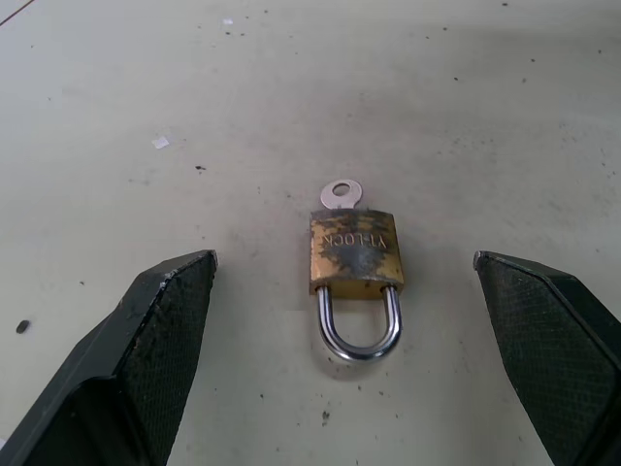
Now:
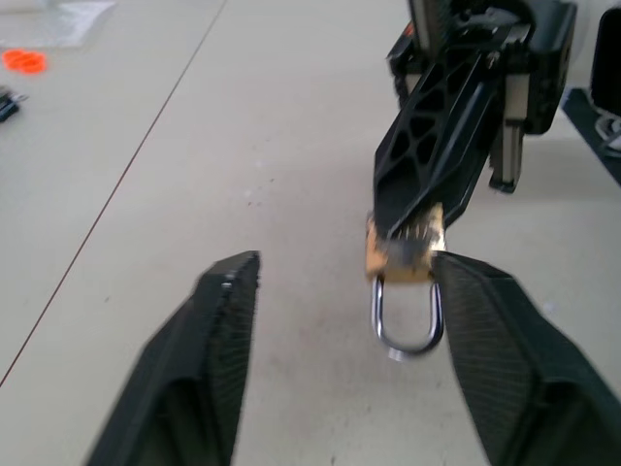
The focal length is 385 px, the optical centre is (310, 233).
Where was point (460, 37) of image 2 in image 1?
moved
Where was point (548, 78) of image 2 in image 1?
moved
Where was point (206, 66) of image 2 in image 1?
out of view
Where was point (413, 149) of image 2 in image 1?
moved
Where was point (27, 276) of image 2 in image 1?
out of view
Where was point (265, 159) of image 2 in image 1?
out of view
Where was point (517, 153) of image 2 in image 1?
moved
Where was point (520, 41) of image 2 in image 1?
moved
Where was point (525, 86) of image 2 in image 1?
out of view
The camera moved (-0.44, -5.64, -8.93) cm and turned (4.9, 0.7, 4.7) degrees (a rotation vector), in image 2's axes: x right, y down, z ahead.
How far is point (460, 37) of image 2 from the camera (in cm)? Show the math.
Match in image 1: it moved, so can't triangulate
Estimated depth ≈ 12.9 cm
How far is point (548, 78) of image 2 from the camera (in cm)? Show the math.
Match in image 1: it moved, so can't triangulate
Estimated depth ≈ 12.0 cm
